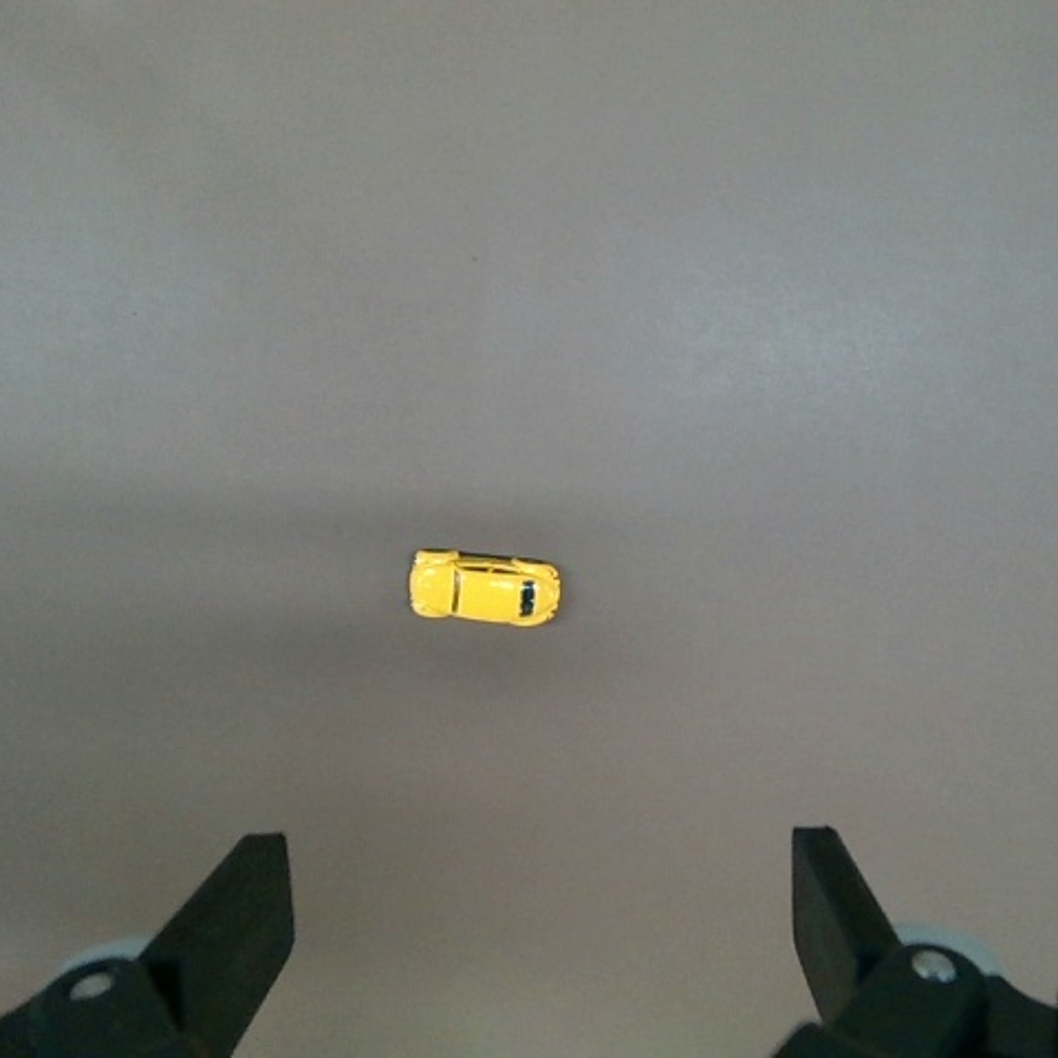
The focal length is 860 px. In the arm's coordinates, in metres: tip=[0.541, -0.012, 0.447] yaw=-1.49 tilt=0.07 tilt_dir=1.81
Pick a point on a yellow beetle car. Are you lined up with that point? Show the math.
Yellow beetle car: pixel (494, 589)
Going straight down, the gripper lands at: (620, 535)
Error right in the image ~ -0.084 m
Error up in the image ~ -0.030 m
Image right, in the arm's axes = (cos(yaw), sin(yaw)) = (cos(-1.49), sin(-1.49)) = (0.081, -0.997)
Image up, in the arm's axes = (-sin(yaw), cos(yaw)) = (0.997, 0.081)
Move = error right * image right + error up * image up = -0.084 * (0.081, -0.997) + (-0.030) * (0.997, 0.081) = (-0.037, 0.081) m
Goal = tip + move = (0.541, -0.012) + (-0.037, 0.081) = (0.504, 0.069) m
Length of the move = sqrt((-0.037)**2 + 0.081**2) = 0.089 m
Lined up (within 0.02 m)? 0.089 >= 0.02, so no
